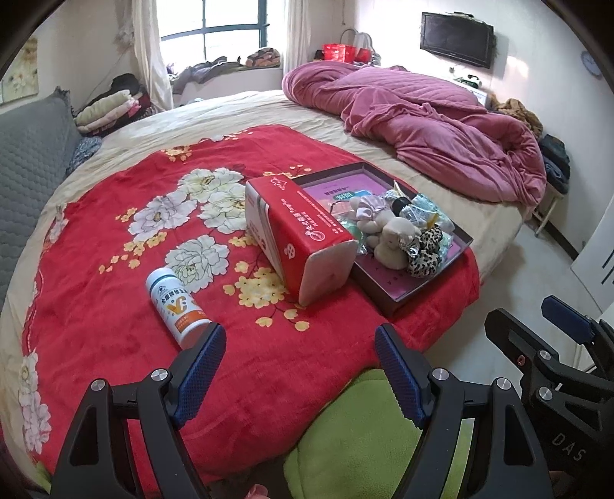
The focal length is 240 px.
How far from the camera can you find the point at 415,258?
289 millimetres

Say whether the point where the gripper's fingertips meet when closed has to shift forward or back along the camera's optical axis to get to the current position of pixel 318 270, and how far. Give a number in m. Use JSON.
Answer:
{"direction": "forward", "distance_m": 0.129}

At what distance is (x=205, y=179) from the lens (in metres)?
0.499

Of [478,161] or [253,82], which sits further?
[253,82]

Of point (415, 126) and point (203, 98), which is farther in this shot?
point (203, 98)

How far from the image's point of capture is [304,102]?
3.238 feet

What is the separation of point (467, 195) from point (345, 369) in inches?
22.23

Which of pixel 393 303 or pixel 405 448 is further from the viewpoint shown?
pixel 393 303

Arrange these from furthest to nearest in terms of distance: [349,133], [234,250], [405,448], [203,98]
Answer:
1. [203,98]
2. [349,133]
3. [234,250]
4. [405,448]

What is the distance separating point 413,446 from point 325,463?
3.08 inches

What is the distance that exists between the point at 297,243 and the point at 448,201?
43.7cm

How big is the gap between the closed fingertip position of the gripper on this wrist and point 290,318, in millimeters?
147

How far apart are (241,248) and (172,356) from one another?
18.5 centimetres

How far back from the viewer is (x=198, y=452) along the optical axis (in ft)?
0.548

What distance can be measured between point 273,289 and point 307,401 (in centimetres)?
15.2

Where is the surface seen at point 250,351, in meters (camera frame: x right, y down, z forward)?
(-0.056, 0.094, 0.237)

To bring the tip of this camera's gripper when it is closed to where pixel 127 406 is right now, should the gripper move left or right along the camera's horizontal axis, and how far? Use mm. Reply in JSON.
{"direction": "left", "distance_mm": 63}

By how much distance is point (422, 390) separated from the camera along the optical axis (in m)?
0.065

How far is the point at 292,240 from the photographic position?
256mm

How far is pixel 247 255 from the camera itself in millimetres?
344

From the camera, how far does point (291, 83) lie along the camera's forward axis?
3.067 feet

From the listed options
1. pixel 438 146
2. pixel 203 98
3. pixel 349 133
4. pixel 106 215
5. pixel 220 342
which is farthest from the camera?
pixel 203 98

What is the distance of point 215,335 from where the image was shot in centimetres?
10.7

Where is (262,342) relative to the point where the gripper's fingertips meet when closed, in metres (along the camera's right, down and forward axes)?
(-0.044, 0.052, 0.116)

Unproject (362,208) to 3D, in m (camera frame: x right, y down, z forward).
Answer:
(0.079, -0.072, 0.302)

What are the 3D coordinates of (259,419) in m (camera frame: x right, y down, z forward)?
(-0.042, 0.155, 0.195)

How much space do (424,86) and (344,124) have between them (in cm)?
40.6
